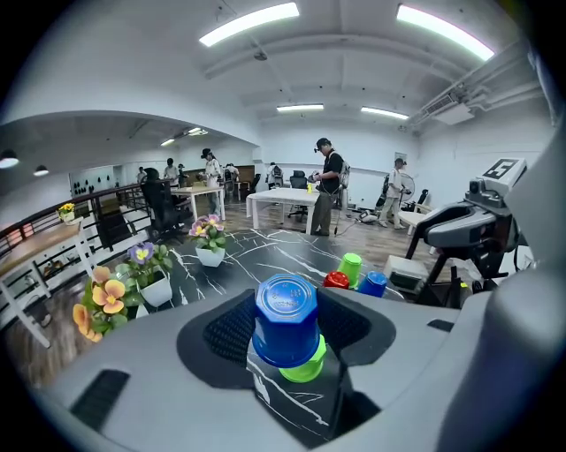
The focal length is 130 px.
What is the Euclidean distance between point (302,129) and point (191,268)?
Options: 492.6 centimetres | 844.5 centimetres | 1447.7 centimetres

492.6 centimetres

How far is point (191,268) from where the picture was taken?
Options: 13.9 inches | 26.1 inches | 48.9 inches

13.9 inches

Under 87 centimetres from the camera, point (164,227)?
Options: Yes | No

No

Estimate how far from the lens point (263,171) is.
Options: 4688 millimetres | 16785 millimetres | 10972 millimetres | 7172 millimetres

4688 millimetres

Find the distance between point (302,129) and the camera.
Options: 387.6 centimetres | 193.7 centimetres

387.6 centimetres

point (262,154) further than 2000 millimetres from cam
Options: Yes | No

Yes

